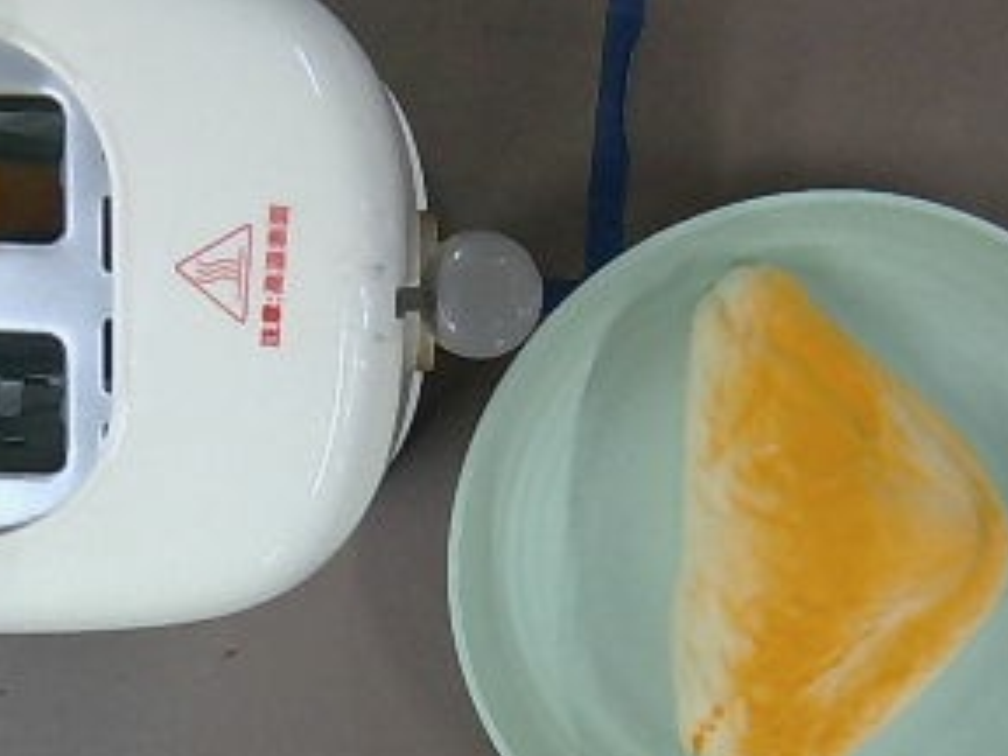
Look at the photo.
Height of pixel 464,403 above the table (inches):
0.0
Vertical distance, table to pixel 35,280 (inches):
6.0
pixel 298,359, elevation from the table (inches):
6.2
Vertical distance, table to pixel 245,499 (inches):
6.1
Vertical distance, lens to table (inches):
17.7
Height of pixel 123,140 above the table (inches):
6.1
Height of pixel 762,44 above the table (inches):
0.0
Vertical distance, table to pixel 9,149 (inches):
5.4
